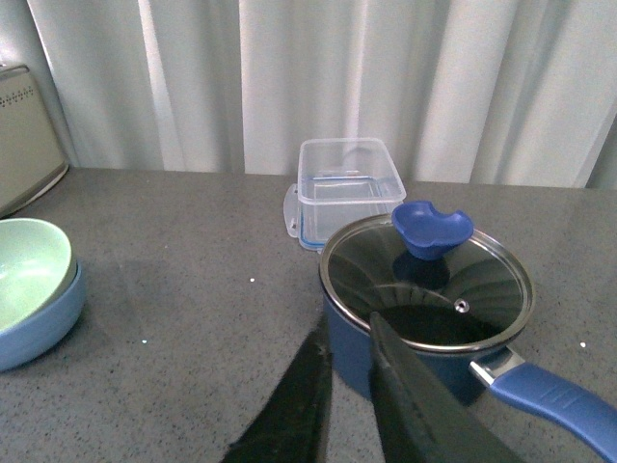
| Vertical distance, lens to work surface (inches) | 11 |
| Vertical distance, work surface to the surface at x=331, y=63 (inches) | 7 |
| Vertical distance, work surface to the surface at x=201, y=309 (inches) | 0 |
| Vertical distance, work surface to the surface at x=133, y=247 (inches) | 0 |
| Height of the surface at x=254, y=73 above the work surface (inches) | 7 |
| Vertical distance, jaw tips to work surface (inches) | 9 |
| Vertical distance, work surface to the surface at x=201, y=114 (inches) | 4 |
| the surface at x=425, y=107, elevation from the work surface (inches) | 5 |
